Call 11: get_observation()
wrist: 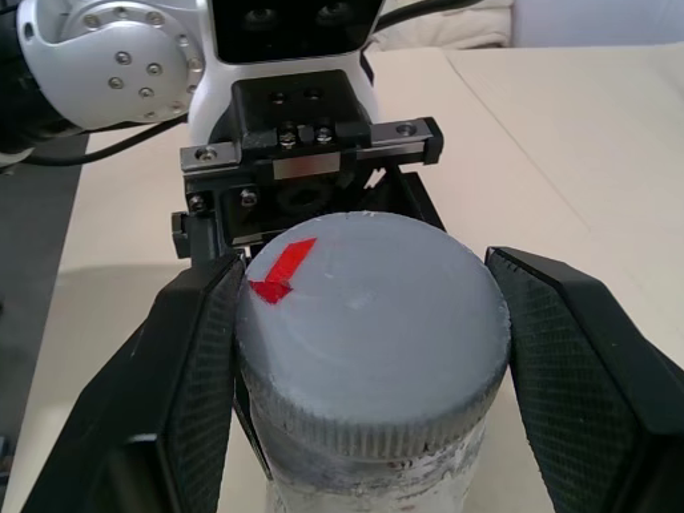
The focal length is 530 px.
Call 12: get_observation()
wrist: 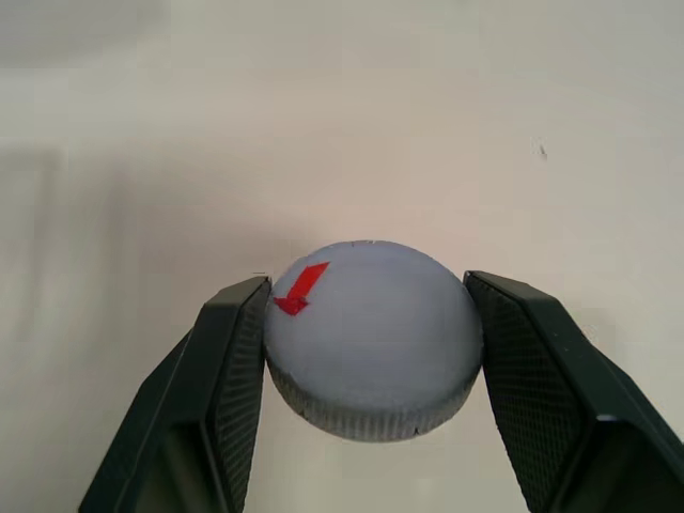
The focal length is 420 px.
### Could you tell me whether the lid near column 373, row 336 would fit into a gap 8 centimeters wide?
yes

